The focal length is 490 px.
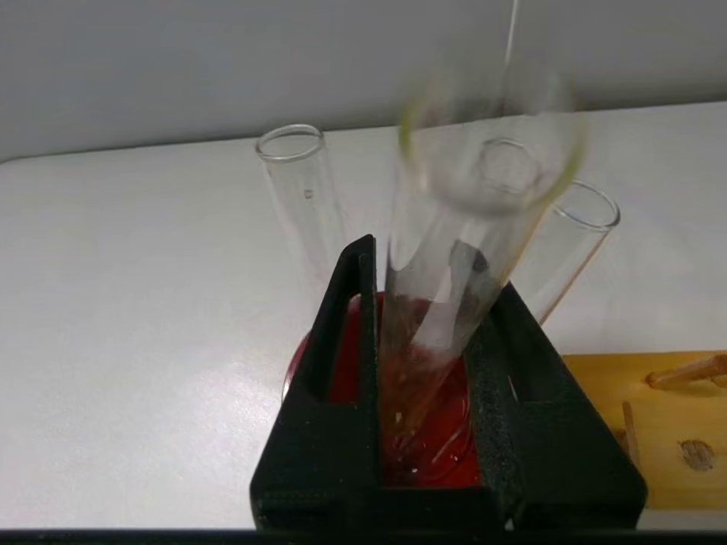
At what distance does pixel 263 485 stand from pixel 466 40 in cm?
26.8

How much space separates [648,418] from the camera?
0.542ft

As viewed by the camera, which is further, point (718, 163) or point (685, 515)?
point (718, 163)

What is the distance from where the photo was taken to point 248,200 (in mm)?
332

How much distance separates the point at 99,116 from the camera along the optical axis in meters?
0.327

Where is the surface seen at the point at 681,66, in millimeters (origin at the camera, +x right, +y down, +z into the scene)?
(192, -125, 288)

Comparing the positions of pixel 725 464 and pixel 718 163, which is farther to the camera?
pixel 718 163

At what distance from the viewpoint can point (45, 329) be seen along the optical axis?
1.032 ft

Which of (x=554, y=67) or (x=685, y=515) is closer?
(x=685, y=515)

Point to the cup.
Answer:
(435, 446)

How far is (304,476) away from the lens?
0.229ft

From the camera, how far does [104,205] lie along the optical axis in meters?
0.345

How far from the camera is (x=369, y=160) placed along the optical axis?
1.069ft

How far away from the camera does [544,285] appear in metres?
0.277

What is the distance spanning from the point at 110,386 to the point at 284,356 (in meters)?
0.107

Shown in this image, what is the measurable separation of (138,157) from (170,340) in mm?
144

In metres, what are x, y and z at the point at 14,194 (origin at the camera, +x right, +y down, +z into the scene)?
(-0.254, -0.057, 0.357)

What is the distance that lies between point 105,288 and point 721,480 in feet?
1.094
